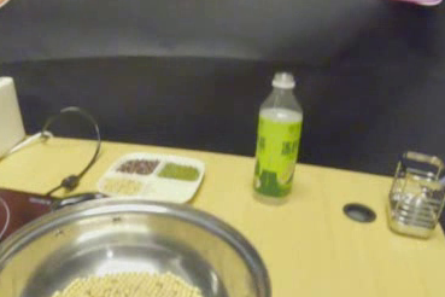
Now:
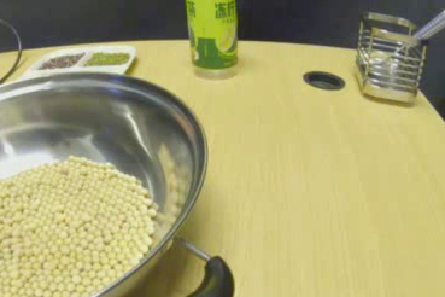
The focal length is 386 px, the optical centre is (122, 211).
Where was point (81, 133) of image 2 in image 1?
[173, 255]
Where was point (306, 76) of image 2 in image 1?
[346, 207]
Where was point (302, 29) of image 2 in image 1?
[348, 153]
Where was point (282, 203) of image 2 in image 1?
out of view
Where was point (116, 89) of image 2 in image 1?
[207, 227]
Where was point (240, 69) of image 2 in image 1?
[292, 197]
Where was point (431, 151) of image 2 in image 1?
[434, 282]
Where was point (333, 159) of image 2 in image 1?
[355, 289]
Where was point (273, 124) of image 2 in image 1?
[313, 254]
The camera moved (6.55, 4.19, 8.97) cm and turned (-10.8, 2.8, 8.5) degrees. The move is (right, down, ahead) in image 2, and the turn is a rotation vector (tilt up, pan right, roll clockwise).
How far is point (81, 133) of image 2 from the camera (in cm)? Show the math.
In image 1: (173, 255)
Lens distortion: too large to triangulate
Estimated depth ≈ 32.9 cm
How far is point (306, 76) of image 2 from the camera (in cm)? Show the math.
In image 1: (346, 207)
Lens distortion: too large to triangulate
Estimated depth ≈ 43.5 cm
